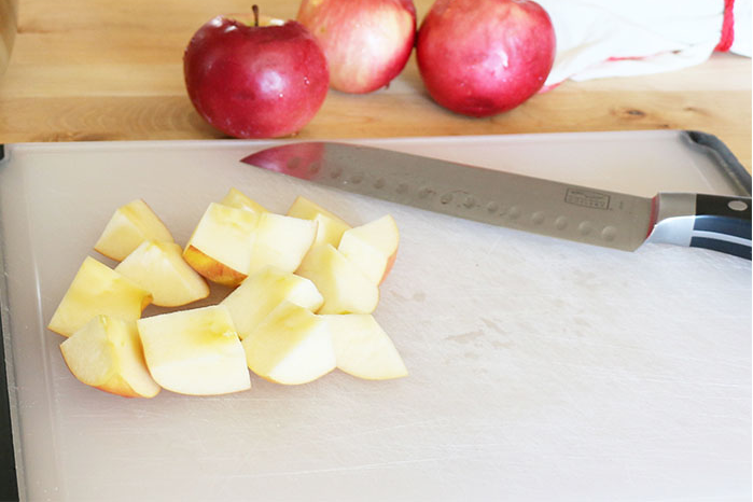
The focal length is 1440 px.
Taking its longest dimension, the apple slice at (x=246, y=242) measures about 0.057 m.
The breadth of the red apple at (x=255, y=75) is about 0.072 m.
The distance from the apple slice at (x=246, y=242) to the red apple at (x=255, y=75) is 0.112 m.
